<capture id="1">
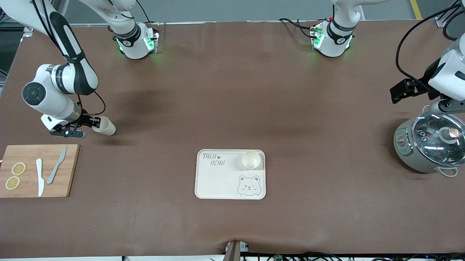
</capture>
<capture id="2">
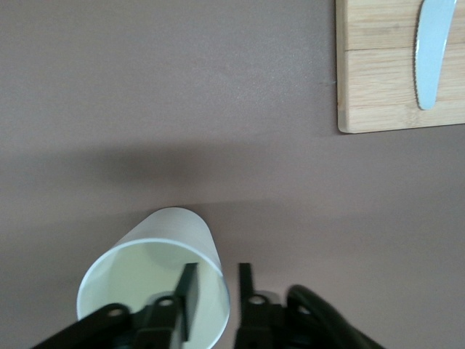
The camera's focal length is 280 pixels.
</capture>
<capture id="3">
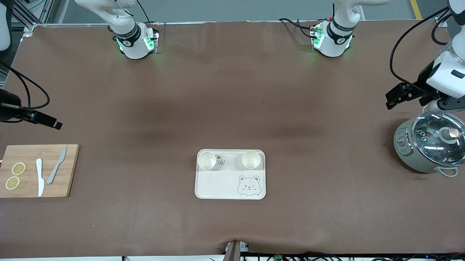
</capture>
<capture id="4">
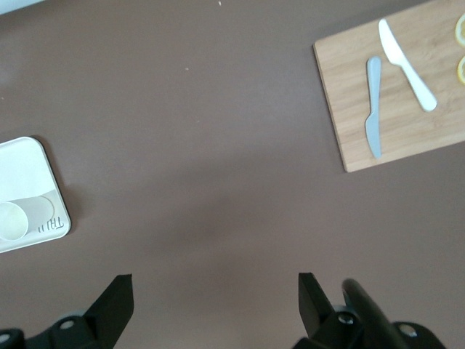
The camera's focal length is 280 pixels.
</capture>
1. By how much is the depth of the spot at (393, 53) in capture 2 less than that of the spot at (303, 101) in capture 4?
32 cm.
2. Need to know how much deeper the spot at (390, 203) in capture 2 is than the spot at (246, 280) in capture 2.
9 cm.
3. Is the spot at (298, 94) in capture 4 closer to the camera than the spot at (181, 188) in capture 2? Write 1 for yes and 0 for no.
0
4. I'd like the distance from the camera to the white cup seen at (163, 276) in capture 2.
21 cm.
